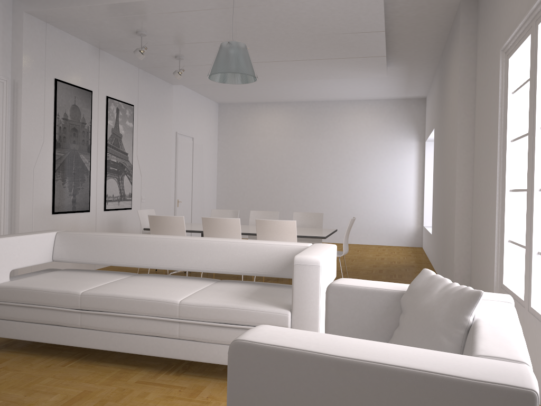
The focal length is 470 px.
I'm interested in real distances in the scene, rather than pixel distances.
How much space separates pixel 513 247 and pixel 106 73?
6.12 m

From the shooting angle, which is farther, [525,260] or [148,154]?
[148,154]

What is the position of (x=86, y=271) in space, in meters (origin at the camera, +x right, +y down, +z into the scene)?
(-1.58, 0.67, 4.03)

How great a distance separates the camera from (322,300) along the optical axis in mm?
2887

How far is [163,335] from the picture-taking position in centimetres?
312

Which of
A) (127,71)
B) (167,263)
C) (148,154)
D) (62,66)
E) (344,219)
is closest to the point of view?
(167,263)

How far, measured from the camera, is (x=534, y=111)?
3.09 metres

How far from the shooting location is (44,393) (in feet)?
9.27

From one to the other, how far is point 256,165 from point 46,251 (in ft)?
27.2

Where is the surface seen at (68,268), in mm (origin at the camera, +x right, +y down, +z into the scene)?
(-2794, 1038, 6476)

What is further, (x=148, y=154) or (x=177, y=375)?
(x=148, y=154)

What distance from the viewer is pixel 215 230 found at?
5488 millimetres

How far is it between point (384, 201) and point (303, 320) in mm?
8741

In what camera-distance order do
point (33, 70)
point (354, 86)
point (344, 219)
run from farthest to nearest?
point (344, 219), point (354, 86), point (33, 70)

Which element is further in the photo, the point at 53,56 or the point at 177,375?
the point at 53,56

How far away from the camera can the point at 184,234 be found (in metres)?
5.64

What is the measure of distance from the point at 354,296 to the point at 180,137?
8544 millimetres

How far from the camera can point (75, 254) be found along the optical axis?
4.00m

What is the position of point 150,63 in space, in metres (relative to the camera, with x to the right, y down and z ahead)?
(-2.00, -2.16, 7.81)

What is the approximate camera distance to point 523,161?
3483 millimetres

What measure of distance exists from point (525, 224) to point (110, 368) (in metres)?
3.12

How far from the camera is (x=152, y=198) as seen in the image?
8.70 meters

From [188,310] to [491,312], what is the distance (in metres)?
1.95
